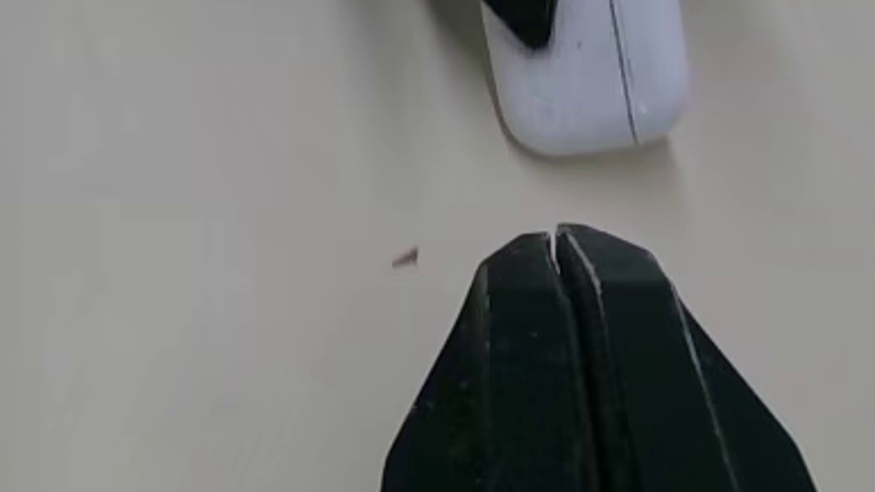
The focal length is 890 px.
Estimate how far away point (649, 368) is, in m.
0.067
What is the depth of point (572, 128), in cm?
21.5
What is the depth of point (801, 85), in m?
0.255
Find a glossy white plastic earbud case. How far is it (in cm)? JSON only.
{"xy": [606, 87], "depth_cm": 21.4}
